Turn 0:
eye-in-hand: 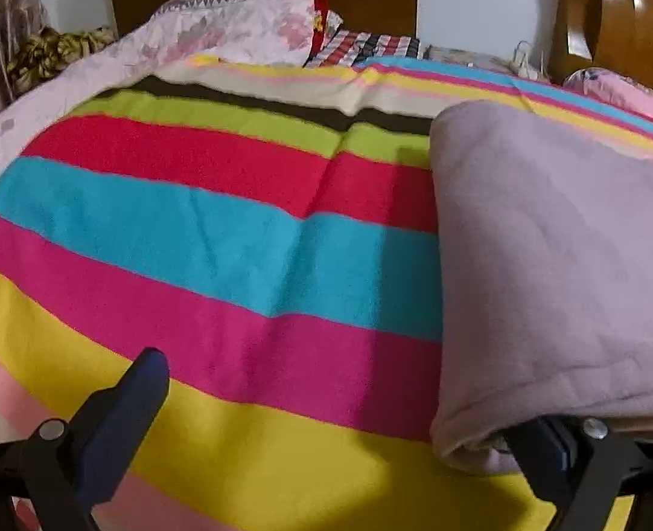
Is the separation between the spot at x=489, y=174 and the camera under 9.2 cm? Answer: nope
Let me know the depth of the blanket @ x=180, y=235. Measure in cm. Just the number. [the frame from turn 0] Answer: 19.5
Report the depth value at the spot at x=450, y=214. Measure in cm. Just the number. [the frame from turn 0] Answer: 15.3
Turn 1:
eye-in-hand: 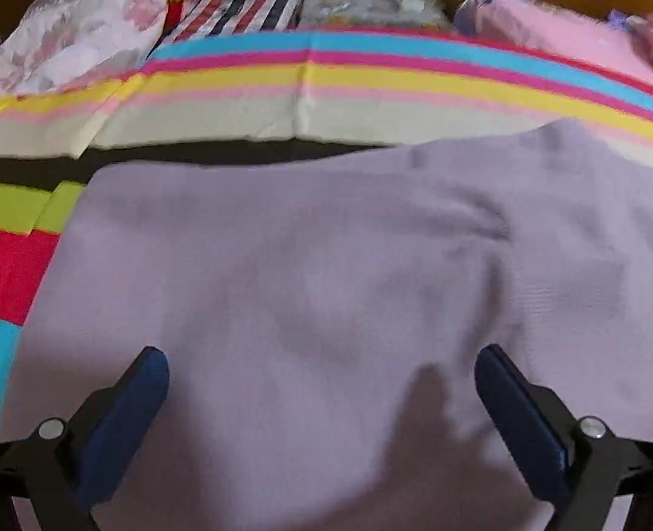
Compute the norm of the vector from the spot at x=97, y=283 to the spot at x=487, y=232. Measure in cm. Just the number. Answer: 18.0
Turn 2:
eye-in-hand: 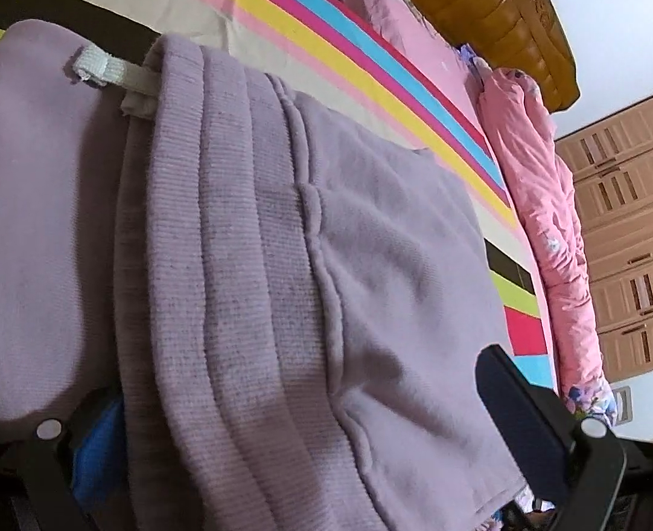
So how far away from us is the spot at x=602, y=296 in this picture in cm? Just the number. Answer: 216.1
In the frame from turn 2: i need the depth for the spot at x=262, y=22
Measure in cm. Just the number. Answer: 25.2
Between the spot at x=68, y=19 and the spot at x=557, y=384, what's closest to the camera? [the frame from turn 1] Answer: spot at x=557, y=384
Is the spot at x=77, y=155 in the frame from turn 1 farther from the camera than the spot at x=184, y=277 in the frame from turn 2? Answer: yep
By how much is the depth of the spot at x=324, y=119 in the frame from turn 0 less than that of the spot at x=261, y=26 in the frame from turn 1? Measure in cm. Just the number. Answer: 59.9
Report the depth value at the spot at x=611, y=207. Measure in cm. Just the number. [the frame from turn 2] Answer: 220.6
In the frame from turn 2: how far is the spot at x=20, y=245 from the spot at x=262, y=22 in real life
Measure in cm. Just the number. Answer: 25.3
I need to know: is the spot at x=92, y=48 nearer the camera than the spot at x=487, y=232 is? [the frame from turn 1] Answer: nope
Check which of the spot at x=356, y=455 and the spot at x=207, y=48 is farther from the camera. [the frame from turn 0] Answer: spot at x=207, y=48
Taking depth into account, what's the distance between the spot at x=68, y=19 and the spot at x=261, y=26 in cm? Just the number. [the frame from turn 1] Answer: 63.5
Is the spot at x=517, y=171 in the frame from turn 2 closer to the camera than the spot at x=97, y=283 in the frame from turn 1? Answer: nope
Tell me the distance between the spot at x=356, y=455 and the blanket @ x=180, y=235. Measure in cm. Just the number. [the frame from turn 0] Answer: 14.5
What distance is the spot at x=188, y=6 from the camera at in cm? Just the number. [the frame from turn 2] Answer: 19.5
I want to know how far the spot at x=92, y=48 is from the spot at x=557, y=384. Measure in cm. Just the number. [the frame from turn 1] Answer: 103.7
